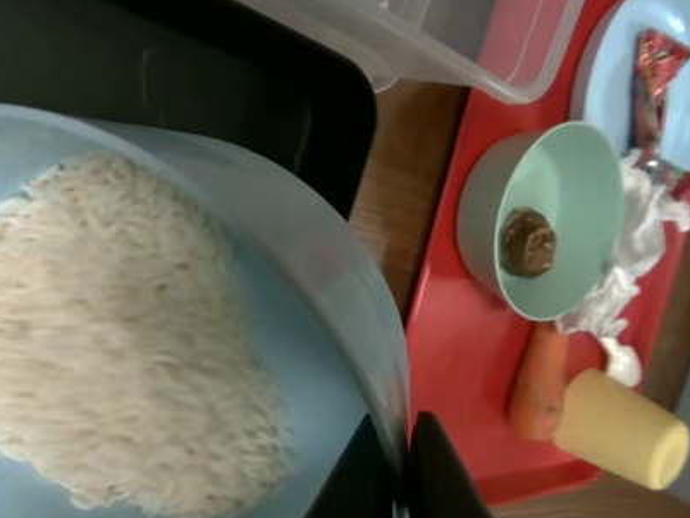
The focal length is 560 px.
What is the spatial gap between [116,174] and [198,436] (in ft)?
0.187

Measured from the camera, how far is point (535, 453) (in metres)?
0.444

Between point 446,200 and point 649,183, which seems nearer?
point 446,200

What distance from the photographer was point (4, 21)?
200 millimetres

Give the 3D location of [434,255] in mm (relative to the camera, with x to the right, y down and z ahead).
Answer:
(54, -2, 330)

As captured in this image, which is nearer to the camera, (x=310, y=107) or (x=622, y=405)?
(x=310, y=107)

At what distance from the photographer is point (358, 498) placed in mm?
65

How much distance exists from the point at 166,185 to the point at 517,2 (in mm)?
174

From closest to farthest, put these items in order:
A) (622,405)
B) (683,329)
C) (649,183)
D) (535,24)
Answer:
(535,24) → (649,183) → (622,405) → (683,329)

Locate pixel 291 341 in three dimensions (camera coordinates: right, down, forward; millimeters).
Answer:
(-11, 17, 117)

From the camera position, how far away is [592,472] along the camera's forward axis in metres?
0.480

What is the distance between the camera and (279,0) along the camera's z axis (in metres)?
0.194

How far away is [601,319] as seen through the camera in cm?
33.9

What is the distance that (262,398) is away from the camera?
0.403ft

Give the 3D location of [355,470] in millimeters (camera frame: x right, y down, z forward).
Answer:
(1, 27, 72)

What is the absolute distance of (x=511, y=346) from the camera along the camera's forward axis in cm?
39.2

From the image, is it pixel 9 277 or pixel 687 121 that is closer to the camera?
pixel 9 277

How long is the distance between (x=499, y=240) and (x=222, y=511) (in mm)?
251

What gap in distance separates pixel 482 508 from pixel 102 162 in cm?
9.4

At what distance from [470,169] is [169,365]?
0.245 m

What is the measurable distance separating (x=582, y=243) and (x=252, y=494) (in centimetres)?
29.0

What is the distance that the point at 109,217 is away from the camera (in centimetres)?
11.6

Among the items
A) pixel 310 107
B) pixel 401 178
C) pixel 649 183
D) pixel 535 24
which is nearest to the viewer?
pixel 535 24
